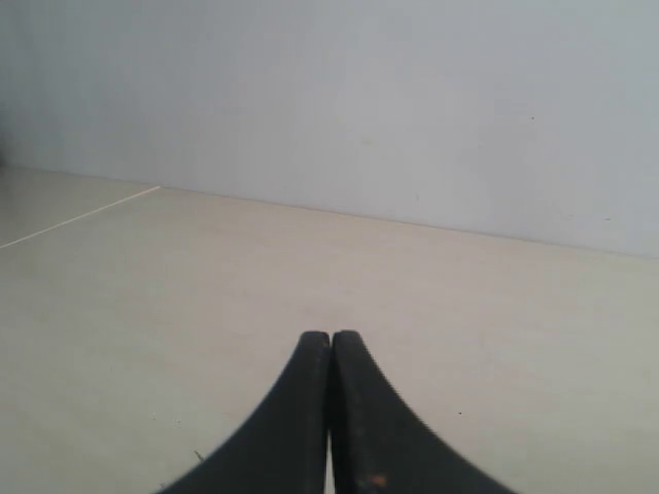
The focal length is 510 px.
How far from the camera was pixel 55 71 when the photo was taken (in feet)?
3.741

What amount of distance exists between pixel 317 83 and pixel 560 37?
0.347 meters

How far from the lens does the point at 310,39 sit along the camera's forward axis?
2.492 ft

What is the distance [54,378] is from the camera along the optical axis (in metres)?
0.516

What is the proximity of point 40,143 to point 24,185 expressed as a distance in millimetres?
155

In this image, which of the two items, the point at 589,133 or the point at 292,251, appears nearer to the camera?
the point at 589,133

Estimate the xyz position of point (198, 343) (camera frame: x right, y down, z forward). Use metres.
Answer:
(-0.139, 0.125, 0.548)

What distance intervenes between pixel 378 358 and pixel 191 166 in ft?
2.234

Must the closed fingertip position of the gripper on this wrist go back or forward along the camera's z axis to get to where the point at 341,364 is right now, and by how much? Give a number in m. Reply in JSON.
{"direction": "back", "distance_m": 0.022}

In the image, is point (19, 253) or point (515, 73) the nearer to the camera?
point (515, 73)

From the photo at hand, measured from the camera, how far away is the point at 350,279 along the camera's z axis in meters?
0.648

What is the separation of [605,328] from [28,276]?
0.751 meters

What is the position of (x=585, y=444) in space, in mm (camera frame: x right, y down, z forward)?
(190, 160, 378)

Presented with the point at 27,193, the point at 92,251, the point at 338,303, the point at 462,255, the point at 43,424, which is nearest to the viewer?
the point at 43,424

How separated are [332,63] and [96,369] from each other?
0.516m

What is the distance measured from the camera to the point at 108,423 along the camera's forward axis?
449 mm

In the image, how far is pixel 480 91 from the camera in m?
0.657

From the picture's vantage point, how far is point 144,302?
643 millimetres

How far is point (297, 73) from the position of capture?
798 millimetres

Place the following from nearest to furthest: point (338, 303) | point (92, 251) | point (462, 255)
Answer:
point (338, 303) → point (462, 255) → point (92, 251)

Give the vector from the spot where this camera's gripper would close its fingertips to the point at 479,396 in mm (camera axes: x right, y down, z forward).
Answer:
(127, 110, 313)

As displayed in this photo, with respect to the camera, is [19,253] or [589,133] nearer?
[589,133]

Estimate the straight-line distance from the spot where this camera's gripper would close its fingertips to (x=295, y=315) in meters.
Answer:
0.469

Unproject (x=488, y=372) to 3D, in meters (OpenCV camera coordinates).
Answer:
(0.145, 0.131, 0.461)

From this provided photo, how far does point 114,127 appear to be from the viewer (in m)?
1.111

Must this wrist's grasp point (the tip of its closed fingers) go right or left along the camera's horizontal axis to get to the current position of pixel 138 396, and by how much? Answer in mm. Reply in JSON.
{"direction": "left", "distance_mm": 178}

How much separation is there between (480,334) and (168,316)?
355 millimetres
